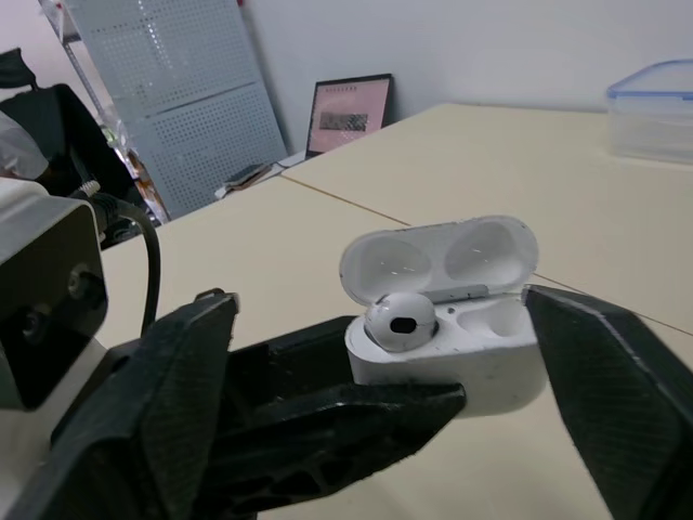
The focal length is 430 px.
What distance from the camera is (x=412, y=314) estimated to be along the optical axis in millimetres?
97

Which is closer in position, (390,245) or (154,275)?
(390,245)

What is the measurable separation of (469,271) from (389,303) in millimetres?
27

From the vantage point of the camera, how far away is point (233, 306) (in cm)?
9.3

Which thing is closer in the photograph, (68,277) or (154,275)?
(68,277)

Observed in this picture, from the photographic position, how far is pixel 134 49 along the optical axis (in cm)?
103.4

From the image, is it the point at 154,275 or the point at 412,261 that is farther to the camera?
the point at 154,275

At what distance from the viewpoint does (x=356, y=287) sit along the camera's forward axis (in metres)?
0.114

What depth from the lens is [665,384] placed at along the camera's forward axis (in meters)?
0.060

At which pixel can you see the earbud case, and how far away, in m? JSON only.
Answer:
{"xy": [455, 363], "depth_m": 0.097}

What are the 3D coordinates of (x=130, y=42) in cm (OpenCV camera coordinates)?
(-53.4, -53.7, 102.8)

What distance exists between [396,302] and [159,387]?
0.054 m

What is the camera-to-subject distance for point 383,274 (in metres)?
0.114

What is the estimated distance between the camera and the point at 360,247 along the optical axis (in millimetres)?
112

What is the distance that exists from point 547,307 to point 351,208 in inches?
18.33

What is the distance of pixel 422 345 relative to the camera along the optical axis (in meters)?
0.099

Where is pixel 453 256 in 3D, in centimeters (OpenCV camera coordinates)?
(2.7, -0.1, 11.1)

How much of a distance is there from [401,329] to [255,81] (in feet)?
3.990
